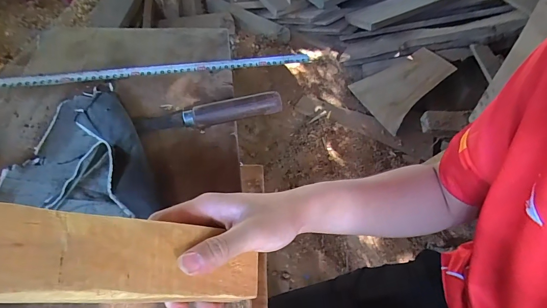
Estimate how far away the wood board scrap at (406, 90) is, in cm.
155.6
